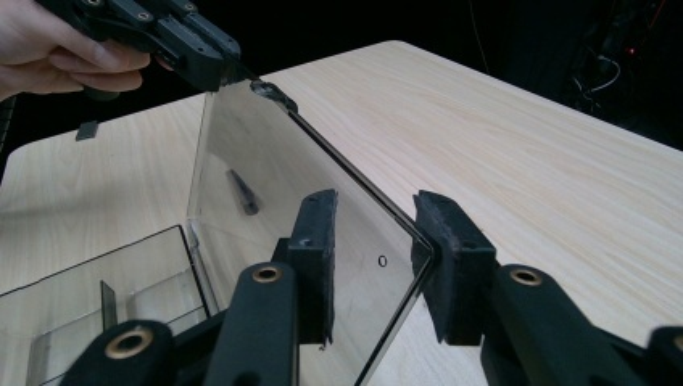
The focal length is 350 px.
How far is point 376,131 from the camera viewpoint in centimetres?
40.7

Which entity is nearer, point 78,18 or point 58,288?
point 78,18

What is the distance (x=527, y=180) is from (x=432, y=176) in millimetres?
86

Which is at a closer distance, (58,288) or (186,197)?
(58,288)

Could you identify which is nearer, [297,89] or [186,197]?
[186,197]

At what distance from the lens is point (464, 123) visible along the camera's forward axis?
0.408m

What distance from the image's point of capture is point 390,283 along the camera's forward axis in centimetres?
8.5

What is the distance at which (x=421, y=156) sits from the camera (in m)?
0.364

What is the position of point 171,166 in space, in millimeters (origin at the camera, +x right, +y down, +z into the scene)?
(-185, -29, 381)

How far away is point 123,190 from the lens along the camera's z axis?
1.162 ft

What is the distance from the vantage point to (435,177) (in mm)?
337

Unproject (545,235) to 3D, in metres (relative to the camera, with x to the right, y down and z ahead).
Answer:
(0.160, 0.034, 0.274)

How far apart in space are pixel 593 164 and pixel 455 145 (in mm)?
130

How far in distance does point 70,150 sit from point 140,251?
0.926 ft

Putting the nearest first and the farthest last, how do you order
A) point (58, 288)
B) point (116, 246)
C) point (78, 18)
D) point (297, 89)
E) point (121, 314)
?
point (78, 18) < point (58, 288) < point (121, 314) < point (116, 246) < point (297, 89)

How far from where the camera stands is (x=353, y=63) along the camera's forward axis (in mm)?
566

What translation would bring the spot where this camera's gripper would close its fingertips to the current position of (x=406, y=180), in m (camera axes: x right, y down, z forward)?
(0.054, -0.018, 0.223)

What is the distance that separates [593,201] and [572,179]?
3.1 cm

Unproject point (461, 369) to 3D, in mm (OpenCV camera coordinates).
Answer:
(70, 103, 204)

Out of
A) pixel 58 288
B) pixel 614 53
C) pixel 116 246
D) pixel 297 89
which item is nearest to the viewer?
pixel 58 288

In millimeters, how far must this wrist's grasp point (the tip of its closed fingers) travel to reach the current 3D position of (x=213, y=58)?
135

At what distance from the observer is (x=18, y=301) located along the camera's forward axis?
211 millimetres

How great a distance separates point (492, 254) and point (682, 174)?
375 mm

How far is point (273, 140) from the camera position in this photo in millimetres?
154

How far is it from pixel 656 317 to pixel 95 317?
372 mm

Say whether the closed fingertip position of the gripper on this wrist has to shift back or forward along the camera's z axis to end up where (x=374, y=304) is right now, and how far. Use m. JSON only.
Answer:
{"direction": "back", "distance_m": 0.025}

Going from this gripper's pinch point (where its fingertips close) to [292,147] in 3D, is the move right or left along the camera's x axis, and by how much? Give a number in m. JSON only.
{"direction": "left", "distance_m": 0.028}
